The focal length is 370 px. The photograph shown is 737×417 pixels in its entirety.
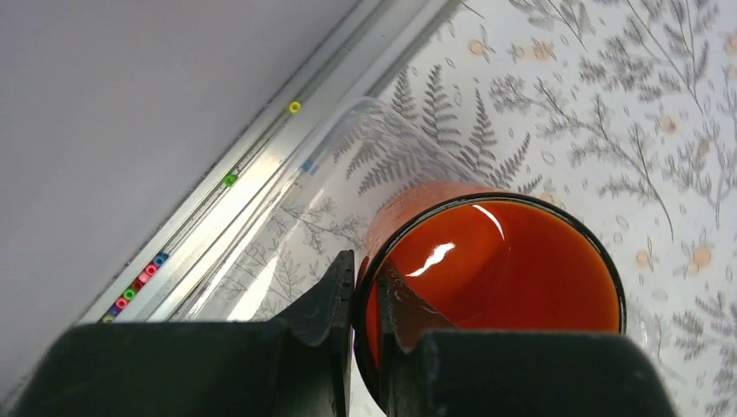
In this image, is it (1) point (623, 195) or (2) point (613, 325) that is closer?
(2) point (613, 325)

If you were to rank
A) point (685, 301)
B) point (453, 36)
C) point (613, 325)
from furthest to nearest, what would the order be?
point (685, 301) → point (453, 36) → point (613, 325)

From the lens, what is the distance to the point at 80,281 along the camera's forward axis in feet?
0.790

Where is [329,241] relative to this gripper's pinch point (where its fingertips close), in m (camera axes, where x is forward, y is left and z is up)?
(0.083, 0.023, 0.001)

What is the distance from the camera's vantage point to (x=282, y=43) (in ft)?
0.797

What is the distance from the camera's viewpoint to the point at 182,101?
0.230 m

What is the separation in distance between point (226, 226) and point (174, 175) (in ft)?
0.157

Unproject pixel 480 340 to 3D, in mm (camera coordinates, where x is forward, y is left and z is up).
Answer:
(33, -10, -11)

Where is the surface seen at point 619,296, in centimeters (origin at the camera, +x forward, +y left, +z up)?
(12.1, -8.1, -2.7)

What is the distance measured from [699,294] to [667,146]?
0.104m

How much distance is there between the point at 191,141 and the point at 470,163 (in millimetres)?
178

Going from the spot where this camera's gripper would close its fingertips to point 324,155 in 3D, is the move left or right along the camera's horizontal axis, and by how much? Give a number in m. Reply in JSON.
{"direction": "left", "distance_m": 0.026}

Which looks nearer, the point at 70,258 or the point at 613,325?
the point at 613,325

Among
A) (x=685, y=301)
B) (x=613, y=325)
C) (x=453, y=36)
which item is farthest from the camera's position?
(x=685, y=301)

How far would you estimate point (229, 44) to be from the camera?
23.1 centimetres

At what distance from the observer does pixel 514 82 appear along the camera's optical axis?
233 mm

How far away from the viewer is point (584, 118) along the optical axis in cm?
23.8

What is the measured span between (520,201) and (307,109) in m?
0.183

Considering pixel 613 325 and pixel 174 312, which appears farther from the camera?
pixel 174 312

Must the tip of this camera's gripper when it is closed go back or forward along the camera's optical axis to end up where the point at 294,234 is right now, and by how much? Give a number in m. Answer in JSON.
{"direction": "forward", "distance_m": 0.081}

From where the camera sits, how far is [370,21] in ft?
0.846

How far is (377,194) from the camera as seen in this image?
0.232 meters

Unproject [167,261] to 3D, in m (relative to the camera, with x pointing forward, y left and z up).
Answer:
(0.268, 0.146, -0.035)

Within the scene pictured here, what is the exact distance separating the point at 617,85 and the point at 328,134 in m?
0.188

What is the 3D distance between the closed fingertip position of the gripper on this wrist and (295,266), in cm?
9.4

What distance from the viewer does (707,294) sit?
0.253m

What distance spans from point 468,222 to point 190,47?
0.196m
